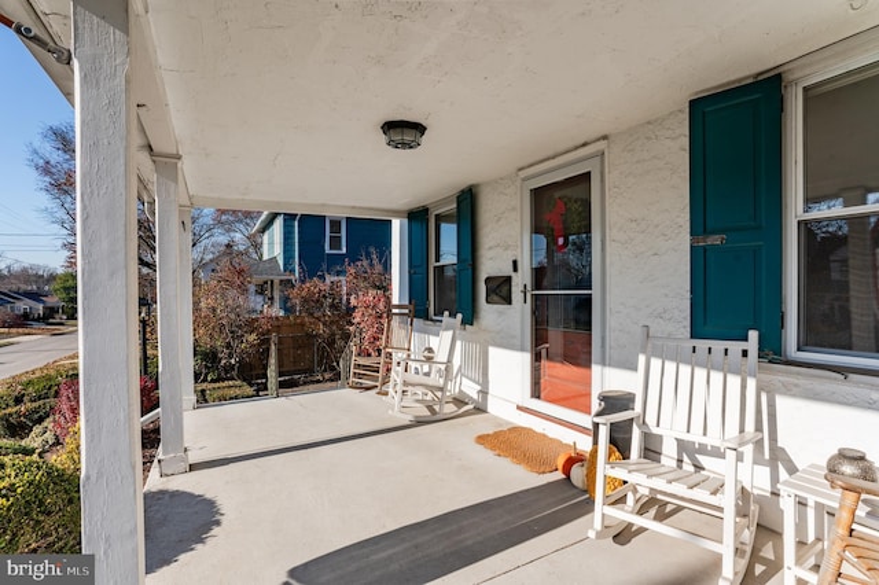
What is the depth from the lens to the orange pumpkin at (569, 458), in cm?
306.1
